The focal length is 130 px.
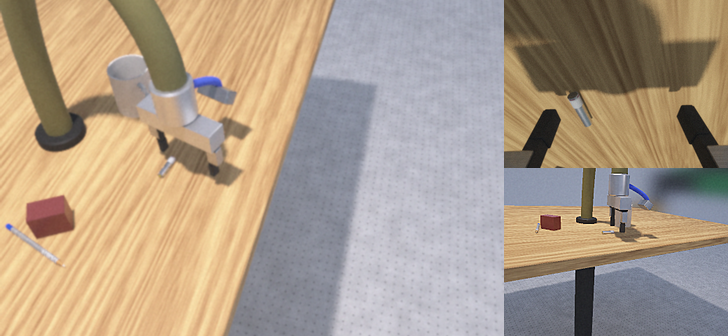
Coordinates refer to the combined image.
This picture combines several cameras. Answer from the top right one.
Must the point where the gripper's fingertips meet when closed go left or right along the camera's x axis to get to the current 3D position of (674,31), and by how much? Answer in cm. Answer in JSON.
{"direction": "right", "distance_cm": 4.0}

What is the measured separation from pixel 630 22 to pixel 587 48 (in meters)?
0.037

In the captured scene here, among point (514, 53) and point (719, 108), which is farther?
point (719, 108)

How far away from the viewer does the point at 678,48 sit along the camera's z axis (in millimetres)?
100

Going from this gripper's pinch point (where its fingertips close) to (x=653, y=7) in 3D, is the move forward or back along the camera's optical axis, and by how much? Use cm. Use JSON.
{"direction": "back", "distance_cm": 2.3}

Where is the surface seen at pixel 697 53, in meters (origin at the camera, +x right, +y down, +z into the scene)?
(0.065, -0.024, 0.103)

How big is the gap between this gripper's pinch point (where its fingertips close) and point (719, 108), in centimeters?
11.9

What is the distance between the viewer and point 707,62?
10.8cm

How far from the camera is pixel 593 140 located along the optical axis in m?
0.180

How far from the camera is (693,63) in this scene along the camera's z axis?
10.8 cm

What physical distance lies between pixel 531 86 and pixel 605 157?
160mm

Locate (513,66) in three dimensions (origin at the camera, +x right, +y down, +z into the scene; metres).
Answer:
(-0.086, -0.015, 0.107)

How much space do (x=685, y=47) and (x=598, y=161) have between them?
21.7cm

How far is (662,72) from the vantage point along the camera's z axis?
4.46 inches

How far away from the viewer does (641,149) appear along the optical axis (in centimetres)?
19.7

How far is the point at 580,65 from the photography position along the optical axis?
108 millimetres

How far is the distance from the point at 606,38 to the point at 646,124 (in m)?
0.113

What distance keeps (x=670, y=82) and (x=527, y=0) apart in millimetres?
124

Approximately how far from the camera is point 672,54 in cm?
10.3

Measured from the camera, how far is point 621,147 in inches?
7.56

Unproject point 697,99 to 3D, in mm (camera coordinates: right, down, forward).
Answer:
(86, 17, 135)

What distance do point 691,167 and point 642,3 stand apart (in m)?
0.290

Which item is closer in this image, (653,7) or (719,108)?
(653,7)

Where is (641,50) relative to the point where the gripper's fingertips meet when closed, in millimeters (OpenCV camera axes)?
(18, -50, -6)
